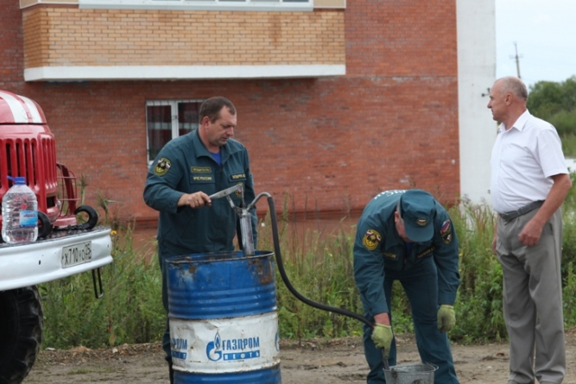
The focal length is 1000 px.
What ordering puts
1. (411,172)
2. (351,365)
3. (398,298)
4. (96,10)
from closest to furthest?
1. (351,365)
2. (398,298)
3. (96,10)
4. (411,172)

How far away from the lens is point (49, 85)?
18.5 meters

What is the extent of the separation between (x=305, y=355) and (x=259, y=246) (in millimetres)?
1463

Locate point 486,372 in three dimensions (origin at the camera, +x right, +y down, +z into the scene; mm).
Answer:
(1461, 1327, 7375)

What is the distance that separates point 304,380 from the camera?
7260mm

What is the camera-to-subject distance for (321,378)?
24.0ft

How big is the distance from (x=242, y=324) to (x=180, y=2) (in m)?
13.5

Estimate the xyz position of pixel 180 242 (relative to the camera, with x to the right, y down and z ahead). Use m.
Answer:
(-0.66, 0.31, 6.15)

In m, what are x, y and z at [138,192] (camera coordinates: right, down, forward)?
(-2.86, 0.02, 19.10)

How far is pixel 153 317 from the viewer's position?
28.5ft

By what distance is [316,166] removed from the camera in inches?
796

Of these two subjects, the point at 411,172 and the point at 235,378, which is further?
the point at 411,172

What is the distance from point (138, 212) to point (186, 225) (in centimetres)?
1300

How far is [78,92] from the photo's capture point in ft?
61.0

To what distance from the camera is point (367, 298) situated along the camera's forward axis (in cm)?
587

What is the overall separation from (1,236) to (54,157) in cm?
89

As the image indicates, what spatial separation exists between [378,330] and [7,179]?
2.23 m

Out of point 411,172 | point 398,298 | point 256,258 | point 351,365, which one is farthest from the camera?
point 411,172

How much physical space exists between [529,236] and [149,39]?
505 inches

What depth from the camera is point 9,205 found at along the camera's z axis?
16.8 ft

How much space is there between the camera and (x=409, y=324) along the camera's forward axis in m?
9.01

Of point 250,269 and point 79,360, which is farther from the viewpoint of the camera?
point 79,360
